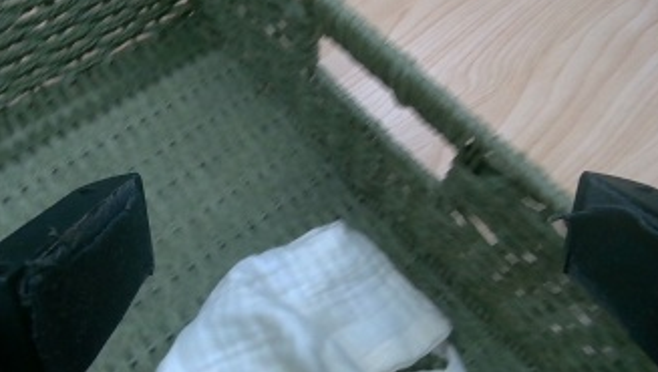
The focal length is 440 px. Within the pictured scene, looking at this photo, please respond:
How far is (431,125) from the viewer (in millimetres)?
151

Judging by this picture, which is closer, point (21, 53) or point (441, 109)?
point (441, 109)

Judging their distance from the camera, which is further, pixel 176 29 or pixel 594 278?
pixel 176 29

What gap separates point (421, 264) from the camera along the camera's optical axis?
23.2 centimetres

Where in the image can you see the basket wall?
(403, 135)

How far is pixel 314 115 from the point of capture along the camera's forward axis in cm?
23.7

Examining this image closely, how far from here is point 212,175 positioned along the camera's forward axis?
0.260m

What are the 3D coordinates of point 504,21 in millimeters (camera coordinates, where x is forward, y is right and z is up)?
(326, 130, 122)

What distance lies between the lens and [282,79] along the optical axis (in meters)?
0.247

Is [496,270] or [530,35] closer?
[496,270]

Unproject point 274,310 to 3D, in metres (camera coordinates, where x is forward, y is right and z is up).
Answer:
(0.178, -0.022, -0.051)

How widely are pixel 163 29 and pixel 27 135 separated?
0.374ft

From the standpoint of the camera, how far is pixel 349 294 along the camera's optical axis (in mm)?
212

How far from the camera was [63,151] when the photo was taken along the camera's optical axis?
26.9 cm

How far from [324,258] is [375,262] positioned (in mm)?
29

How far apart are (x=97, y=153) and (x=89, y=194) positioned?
8.51 inches

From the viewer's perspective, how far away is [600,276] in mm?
81

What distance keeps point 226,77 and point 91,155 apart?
0.098 meters

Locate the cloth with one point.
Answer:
(302, 350)
